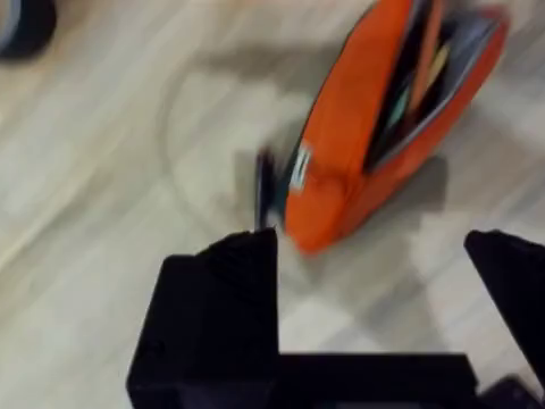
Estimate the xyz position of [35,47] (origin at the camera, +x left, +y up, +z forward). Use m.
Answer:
(0.201, 0.133, 0.355)

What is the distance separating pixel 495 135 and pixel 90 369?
45.9cm

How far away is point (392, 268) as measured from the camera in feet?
1.287

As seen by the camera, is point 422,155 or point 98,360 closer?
point 422,155

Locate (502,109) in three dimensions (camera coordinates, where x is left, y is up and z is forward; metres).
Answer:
(-0.200, 0.083, 0.358)

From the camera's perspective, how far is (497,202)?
0.374 metres

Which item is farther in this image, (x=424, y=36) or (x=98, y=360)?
(x=98, y=360)

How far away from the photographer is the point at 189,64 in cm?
36.4

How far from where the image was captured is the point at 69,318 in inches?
16.62

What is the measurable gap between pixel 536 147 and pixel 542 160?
1.4cm

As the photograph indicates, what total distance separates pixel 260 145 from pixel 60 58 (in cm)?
19.2

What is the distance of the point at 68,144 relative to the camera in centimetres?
38.3

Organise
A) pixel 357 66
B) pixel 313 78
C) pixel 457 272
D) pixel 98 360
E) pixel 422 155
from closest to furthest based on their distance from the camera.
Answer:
pixel 357 66
pixel 422 155
pixel 313 78
pixel 457 272
pixel 98 360

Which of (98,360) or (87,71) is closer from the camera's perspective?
(87,71)

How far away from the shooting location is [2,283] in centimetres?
41.7

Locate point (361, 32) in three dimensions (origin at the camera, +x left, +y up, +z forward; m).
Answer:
(-0.063, 0.122, 0.293)

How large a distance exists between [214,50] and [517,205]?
305mm

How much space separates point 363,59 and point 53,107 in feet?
0.909

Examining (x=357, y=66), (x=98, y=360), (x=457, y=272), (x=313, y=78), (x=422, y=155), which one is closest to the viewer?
(x=357, y=66)

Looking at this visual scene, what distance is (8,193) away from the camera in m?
0.396

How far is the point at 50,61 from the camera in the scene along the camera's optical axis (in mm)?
369

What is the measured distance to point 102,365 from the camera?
433mm

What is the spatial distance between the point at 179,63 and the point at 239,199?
5.14 inches
